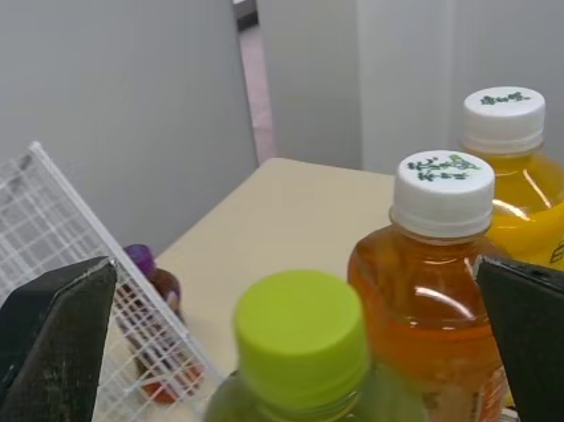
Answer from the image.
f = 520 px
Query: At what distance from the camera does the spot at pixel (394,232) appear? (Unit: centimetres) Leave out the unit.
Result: 18.2
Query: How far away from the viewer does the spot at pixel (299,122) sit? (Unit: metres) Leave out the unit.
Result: 0.961
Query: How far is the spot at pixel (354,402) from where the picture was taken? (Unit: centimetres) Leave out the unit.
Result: 12.1
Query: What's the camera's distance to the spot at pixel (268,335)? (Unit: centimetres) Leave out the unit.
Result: 11.0
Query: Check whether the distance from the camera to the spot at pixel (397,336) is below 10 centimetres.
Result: no
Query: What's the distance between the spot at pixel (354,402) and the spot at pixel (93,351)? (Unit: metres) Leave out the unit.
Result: 0.065
